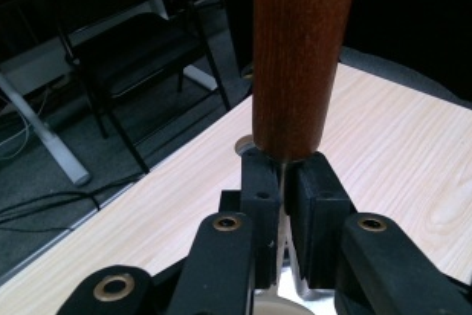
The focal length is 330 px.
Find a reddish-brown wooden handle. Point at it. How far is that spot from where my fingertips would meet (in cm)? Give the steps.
Where the fingertips would meet: pixel (287, 180), depth ≈ 11.2 cm
Reddish-brown wooden handle: pixel (300, 17), depth ≈ 7.2 cm
Forward = object depth - fingertip depth = 7.2 - 11.2 = -4.0 cm
Right of the fingertips ≈ -0.1 cm
Down from the fingertips ≈ -3.6 cm
Straight-line distance = √(forward² + right² + down²) = √((-4.0)² + (-0.1)² + (-3.6)²) = 5.4 cm
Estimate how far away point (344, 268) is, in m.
0.079
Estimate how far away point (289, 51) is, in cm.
7.7
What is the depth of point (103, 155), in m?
1.508
